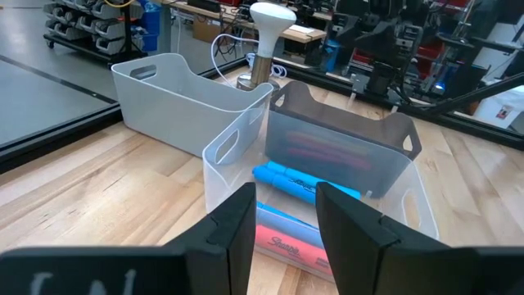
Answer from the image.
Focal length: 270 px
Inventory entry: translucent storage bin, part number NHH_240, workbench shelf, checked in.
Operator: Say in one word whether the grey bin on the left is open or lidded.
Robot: Open
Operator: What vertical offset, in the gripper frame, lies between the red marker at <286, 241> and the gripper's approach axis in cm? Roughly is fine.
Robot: down 10 cm
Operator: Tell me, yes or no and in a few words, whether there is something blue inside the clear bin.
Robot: Yes, there is.
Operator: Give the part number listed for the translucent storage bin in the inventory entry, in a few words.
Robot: NHH_240
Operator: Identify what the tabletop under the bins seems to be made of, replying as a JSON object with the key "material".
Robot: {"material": "wood"}
